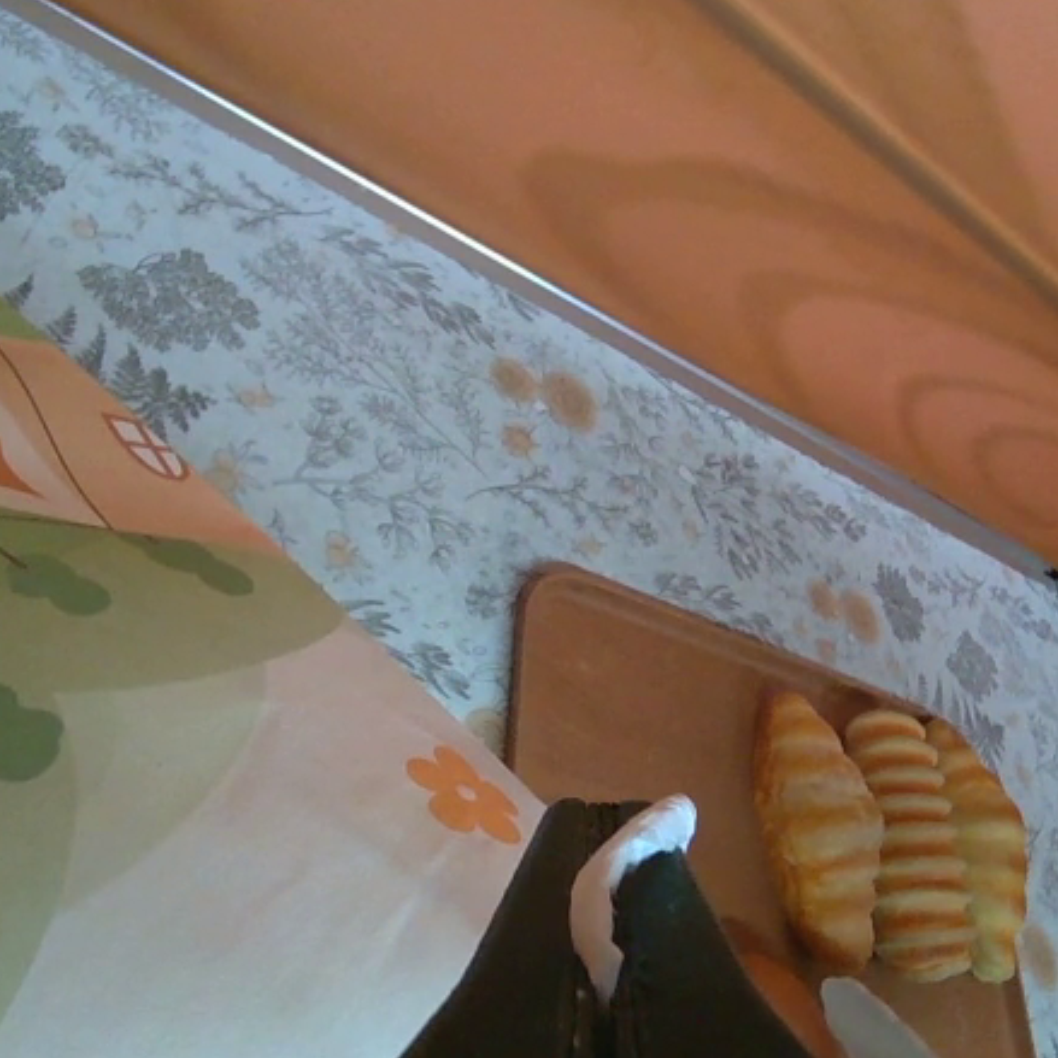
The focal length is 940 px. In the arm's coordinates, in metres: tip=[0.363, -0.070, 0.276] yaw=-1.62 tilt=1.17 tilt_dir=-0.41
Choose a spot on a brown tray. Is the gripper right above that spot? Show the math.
Brown tray: pixel (637, 692)
Going straight down, the gripper lands at: (154, 983)
Offset right in the picture ≈ 0.240 m
Offset up in the picture ≈ 0.165 m
Picture right, in the arm's axes = (cos(yaw), sin(yaw)) = (cos(-1.62), sin(-1.62)) = (-0.049, -0.999)
Picture up, in the arm's axes = (-sin(yaw), cos(yaw)) = (0.999, -0.049)
Move = offset right × picture right + offset up × picture up = 0.240 × (-0.049, -0.999) + 0.165 × (0.999, -0.049) = (0.153, -0.248) m
Target = tip + move = (0.363, -0.070) + (0.153, -0.248) = (0.516, -0.318) m
Length of the move = √(0.153² + (-0.248)²) = 0.291 m
Lined up (within 0.02 m)? 0.291 ≥ 0.02, so no
